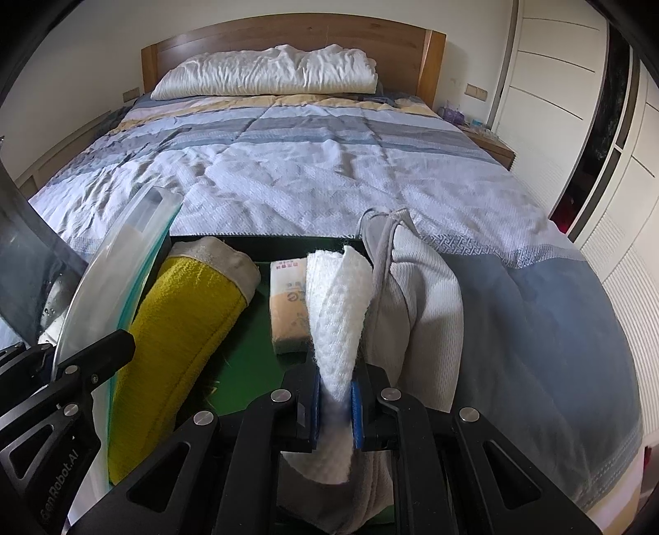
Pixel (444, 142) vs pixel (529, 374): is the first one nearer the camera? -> no
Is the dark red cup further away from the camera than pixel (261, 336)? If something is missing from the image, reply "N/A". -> N/A
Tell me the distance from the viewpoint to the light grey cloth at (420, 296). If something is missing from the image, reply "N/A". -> around 167 mm
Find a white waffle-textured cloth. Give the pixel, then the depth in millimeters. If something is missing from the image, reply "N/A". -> (340, 305), 109 mm
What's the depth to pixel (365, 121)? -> around 637 mm
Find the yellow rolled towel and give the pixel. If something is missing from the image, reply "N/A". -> (177, 333)
